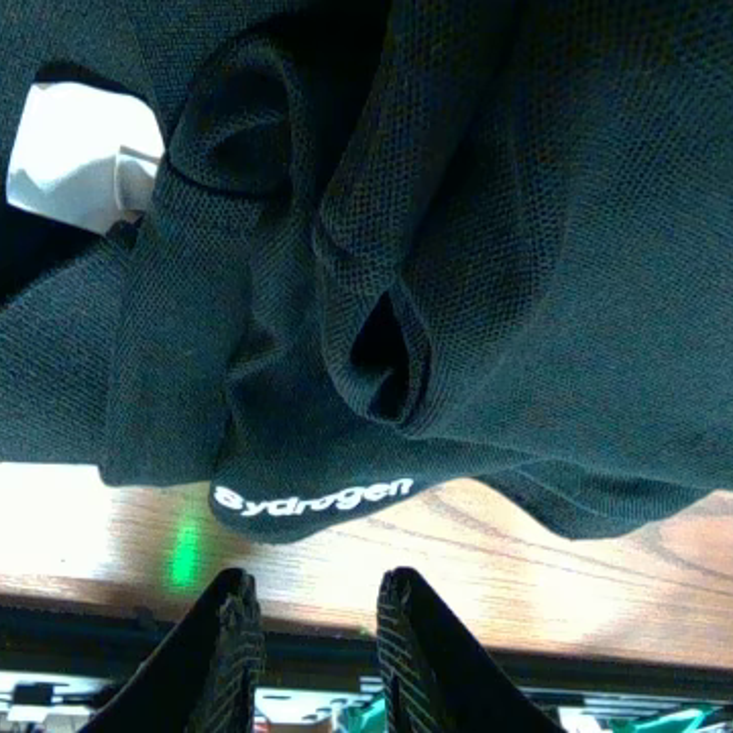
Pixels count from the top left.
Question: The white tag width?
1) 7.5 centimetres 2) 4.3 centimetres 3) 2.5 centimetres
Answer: 3)

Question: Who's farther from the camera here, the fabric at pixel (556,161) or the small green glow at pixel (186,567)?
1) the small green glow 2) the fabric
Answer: 1)

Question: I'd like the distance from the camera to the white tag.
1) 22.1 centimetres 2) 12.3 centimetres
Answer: 2)

